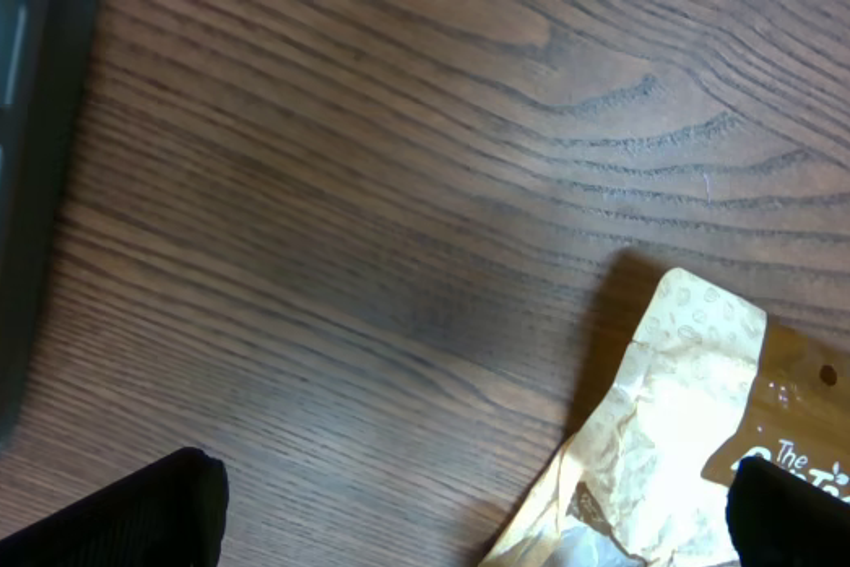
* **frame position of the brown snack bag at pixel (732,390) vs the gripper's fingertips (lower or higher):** higher
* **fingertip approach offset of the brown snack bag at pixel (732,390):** 7.0 cm
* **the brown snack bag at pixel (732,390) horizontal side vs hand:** right
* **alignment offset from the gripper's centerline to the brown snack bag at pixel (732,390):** 8.6 cm right, 3.2 cm down
